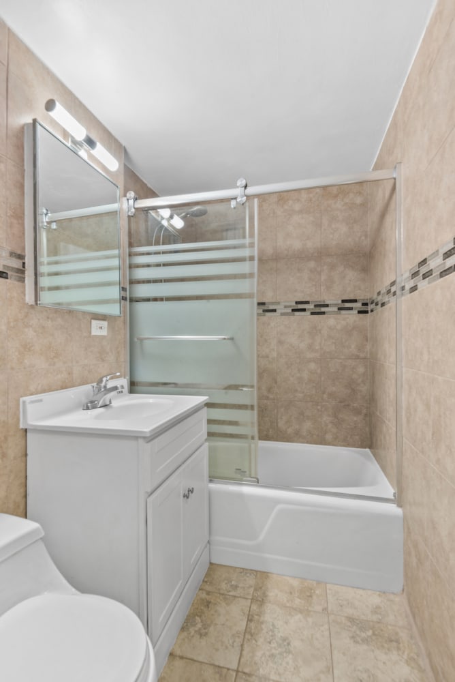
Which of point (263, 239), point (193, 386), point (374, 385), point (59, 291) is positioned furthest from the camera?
point (263, 239)

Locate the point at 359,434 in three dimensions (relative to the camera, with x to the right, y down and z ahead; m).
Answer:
(0.99, 0.70, 2.54)

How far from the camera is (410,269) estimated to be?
1.49m

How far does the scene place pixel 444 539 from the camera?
1.10 m

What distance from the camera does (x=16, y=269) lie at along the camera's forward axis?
1.29m

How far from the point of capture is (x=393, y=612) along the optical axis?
1461 millimetres

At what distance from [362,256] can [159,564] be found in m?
2.32

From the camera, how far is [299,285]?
2.67 m

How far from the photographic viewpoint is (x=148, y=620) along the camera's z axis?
1.14 metres

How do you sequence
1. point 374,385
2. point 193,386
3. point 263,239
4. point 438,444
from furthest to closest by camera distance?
point 263,239 > point 374,385 > point 193,386 > point 438,444

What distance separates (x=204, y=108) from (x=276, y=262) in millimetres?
1238

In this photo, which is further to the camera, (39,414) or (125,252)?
(125,252)

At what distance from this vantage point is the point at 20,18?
1257 mm

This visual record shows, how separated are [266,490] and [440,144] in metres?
1.64

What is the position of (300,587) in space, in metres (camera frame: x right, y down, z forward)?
(0.35, 1.17, 1.62)

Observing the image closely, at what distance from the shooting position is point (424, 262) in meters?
1.32

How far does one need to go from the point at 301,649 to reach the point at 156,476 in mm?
877

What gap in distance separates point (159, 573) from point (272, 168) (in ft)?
7.79

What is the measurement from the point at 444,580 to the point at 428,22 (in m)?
1.96

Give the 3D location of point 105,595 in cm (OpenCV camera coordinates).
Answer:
(-43, 89, 118)

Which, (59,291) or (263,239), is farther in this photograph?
(263,239)

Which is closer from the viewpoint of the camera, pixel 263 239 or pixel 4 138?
pixel 4 138

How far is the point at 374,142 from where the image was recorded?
6.68ft
